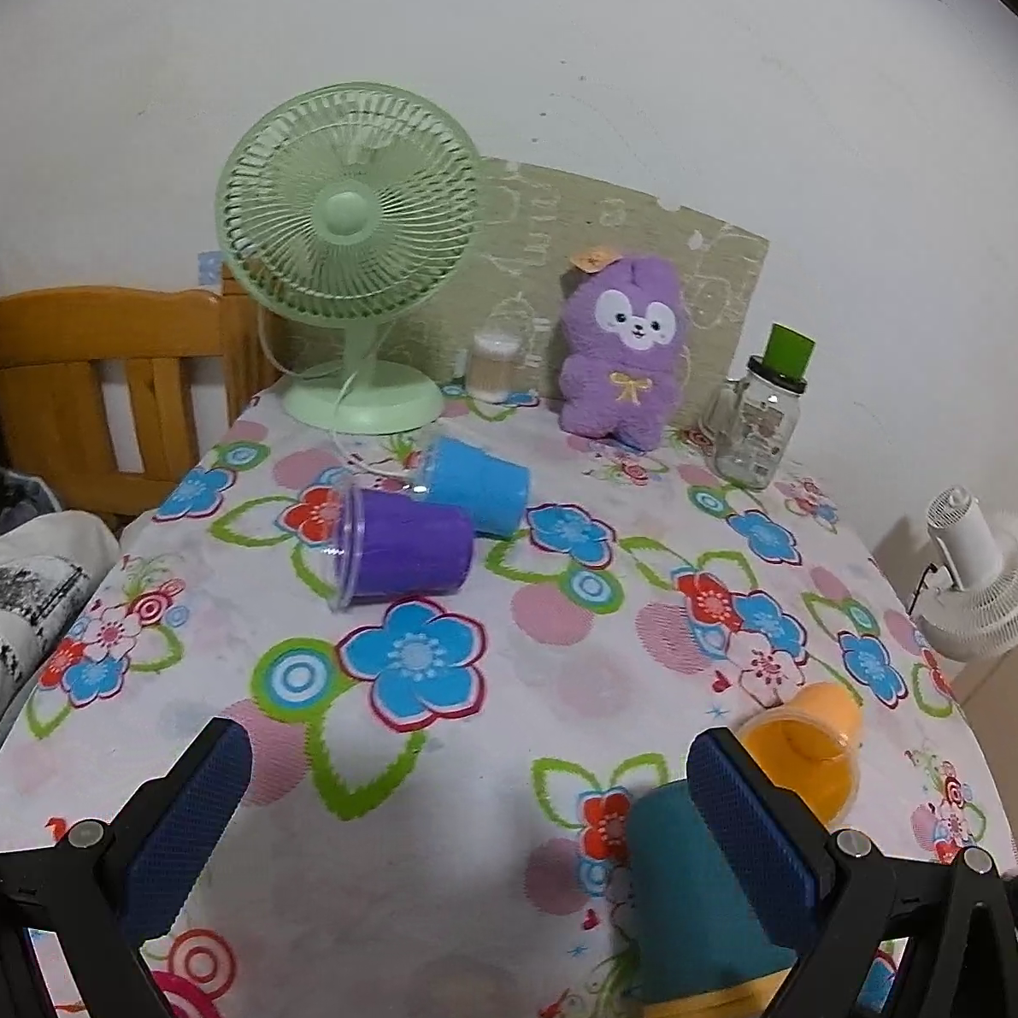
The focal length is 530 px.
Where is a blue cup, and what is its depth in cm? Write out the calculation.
Location: (479, 485)
Edge pixels: (423, 468), (525, 511)
Size in the image = sqrt((525 - 423)^2 + (511 - 468)^2) = 111 px
True size ≈ 7.8 cm
Distance = focal length * true size / size in the image = 530 * 7.8 / 111 = 37.2 cm
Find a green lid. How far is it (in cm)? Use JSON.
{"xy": [790, 351], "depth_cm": 43.8}
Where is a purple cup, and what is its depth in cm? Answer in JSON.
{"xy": [406, 550], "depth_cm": 29.1}
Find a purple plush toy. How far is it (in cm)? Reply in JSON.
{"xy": [624, 353], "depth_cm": 49.7}
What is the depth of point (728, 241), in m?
0.481
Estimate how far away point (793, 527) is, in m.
0.489
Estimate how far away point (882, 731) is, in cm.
28.7
